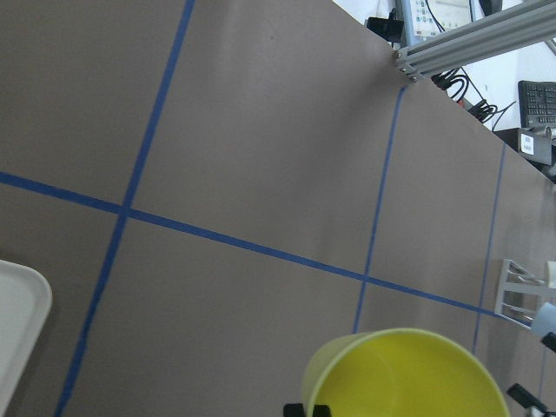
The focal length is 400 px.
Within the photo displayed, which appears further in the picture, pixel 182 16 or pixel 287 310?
pixel 287 310

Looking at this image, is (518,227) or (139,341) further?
(518,227)

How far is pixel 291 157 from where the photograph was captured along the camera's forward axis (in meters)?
0.572

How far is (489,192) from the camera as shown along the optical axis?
91.4cm

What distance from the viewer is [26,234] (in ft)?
1.243

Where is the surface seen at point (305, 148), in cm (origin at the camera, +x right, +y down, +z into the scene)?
(3.9, -9.1, 58.7)

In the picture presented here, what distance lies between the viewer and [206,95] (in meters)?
0.492

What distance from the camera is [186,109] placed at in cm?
47.7

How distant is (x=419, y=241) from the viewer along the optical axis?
75.3cm

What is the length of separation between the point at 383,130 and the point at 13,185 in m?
0.544

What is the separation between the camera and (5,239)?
0.369m

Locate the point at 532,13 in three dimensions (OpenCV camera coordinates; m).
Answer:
(0.344, -0.267, 0.542)

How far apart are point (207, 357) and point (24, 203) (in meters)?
0.264

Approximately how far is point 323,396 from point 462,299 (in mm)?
708

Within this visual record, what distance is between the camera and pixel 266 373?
1.776 ft

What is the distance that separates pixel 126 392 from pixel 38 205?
21.6 cm

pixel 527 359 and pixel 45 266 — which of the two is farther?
pixel 527 359

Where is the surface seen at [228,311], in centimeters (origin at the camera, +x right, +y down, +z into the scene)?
(-6.3, 12.6, 50.7)

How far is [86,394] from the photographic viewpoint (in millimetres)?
409

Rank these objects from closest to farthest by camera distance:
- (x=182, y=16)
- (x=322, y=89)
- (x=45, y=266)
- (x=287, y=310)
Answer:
(x=45, y=266)
(x=182, y=16)
(x=287, y=310)
(x=322, y=89)

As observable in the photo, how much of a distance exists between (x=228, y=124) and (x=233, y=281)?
0.650 ft

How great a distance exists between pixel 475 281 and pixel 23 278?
2.747 feet

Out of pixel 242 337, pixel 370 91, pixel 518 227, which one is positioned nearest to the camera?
pixel 242 337
